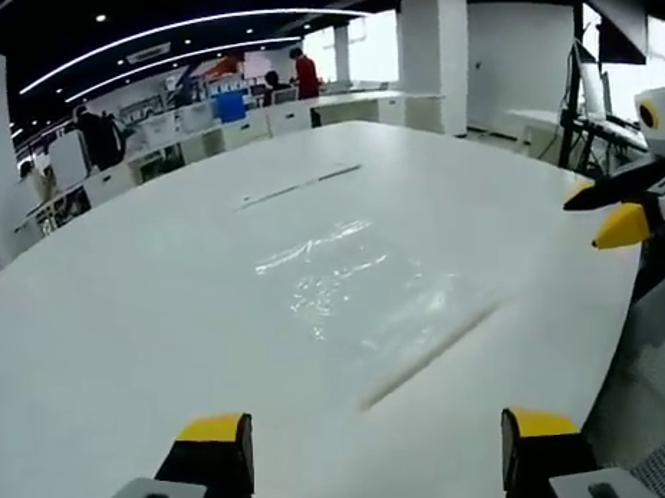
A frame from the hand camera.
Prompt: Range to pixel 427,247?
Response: 368 millimeters

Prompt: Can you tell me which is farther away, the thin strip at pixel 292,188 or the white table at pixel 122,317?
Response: The thin strip

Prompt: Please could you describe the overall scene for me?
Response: A large white table with a curved edge fills most of the view, with a shiny clear plastic item and two thin strips or sticks lying on it. Black and yellow gripper fingers show at the bottom, and another black and yellow device is at the right. Behind the table is an office-like room with desks, a few people and long ceiling lights.

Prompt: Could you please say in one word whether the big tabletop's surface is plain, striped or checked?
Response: Plain

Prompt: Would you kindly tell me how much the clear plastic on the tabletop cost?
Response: Can't tell its price from a photo.

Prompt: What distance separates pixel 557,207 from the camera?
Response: 442 millimeters

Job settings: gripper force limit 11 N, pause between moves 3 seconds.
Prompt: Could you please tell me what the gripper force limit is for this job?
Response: 11 N

